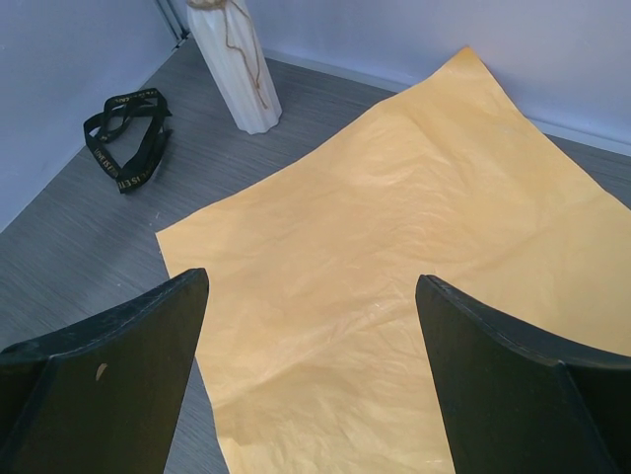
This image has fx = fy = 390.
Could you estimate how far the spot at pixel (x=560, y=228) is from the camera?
approximately 47.5 cm
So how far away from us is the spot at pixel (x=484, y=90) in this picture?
approximately 55.2 cm
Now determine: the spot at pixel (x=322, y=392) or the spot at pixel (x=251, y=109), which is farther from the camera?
the spot at pixel (x=251, y=109)
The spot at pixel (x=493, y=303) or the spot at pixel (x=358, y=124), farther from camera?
the spot at pixel (x=358, y=124)
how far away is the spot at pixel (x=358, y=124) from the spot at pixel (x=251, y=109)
approximately 16.6 cm
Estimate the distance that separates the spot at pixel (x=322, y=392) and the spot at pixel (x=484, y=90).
approximately 46.7 cm
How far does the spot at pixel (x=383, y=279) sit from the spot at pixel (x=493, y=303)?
approximately 13.2 cm
